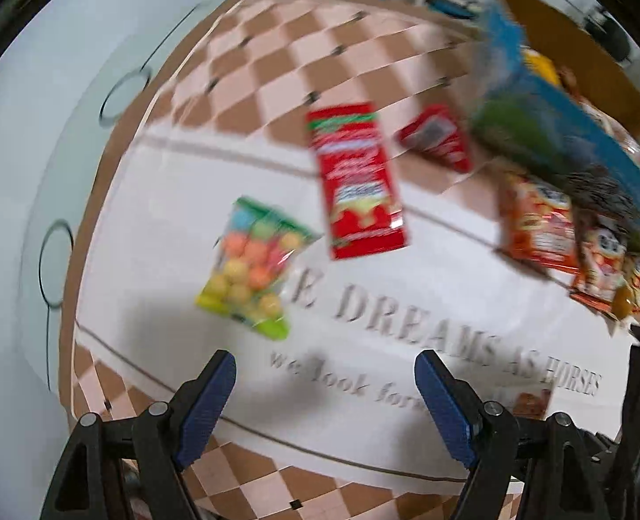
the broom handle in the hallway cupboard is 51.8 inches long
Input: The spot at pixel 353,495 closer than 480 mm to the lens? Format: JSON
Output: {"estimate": true}
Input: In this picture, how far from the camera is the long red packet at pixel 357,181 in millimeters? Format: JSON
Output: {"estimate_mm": 220}
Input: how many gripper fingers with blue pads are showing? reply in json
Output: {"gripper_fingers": 2}
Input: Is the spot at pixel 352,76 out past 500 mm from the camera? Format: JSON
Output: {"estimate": false}
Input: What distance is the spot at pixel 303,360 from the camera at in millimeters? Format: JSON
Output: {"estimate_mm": 211}
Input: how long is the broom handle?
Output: the broom handle is 51.8 inches long.
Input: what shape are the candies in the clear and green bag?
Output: round, like little balls
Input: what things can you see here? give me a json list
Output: ["bag of colourful round candies", "long red snack packet", "small red triangular packet", "orange and red snack packets", "blue box with items inside", "table with a checked and printed cover", "two black gripper fingers with blue pads"]
